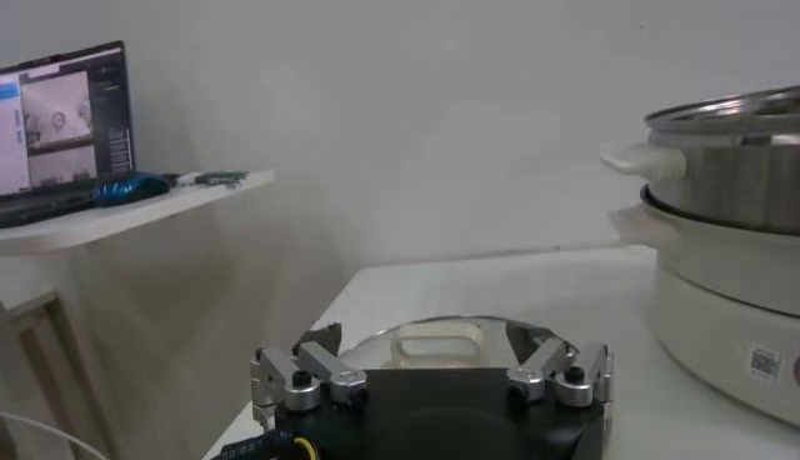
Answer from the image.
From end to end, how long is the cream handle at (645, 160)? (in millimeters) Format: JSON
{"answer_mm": 67}

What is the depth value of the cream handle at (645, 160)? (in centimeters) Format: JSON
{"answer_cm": 31.9}

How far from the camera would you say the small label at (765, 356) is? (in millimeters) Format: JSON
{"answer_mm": 278}

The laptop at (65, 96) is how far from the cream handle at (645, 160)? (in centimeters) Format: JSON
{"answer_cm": 89.6}

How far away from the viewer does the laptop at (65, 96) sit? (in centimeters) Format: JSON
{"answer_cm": 71.4}

